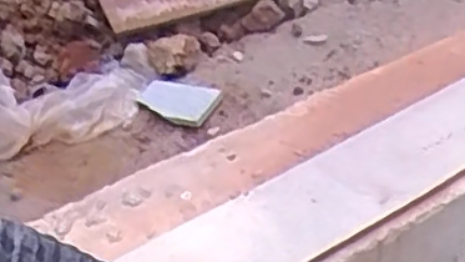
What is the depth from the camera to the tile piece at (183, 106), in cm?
93.2
